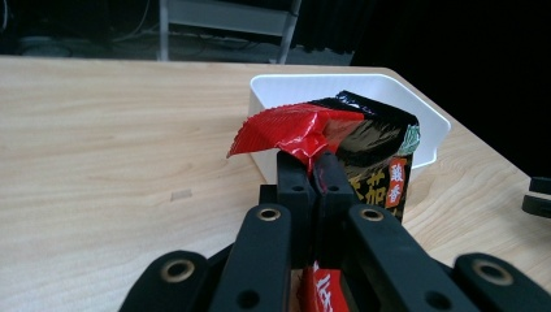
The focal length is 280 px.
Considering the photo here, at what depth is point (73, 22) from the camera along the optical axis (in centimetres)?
142.0

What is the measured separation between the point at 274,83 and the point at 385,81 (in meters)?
0.18

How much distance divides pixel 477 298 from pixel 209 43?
2220mm

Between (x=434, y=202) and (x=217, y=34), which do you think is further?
(x=217, y=34)

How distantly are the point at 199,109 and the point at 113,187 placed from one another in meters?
0.16

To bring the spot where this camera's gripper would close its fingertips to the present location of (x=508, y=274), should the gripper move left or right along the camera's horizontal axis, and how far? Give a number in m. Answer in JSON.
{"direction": "right", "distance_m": 0.035}

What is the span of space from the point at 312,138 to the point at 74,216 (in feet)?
0.79

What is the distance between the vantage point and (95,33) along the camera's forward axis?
1.39 m

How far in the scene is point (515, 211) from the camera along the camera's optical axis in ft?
1.36

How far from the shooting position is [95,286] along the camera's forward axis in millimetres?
210

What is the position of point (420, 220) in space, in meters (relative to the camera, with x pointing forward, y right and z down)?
(0.348, 0.179, 0.079)

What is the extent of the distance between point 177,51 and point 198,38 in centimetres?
28.5

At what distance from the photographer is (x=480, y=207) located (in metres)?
0.40

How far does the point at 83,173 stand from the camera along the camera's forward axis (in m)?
0.28

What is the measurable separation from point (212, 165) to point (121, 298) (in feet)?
0.51

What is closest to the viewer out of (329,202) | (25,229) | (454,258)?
(329,202)

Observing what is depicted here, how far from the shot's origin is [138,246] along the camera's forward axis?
0.786ft

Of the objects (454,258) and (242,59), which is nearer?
(454,258)

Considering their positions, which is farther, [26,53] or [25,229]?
[26,53]

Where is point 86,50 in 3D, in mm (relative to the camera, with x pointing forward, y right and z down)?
(1568, -1062, -596)

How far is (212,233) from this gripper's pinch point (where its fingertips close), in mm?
179

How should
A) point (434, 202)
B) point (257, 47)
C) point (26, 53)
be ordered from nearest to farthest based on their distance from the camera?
point (434, 202) < point (26, 53) < point (257, 47)

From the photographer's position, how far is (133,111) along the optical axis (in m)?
0.36

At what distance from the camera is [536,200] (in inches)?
14.37

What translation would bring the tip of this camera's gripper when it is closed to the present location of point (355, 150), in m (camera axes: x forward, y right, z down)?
(0.027, 0.030, -0.011)

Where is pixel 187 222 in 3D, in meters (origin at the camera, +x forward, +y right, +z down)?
(0.267, -0.083, 0.063)

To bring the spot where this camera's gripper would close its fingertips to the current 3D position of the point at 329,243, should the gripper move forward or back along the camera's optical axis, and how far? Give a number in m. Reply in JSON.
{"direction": "back", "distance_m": 0.032}
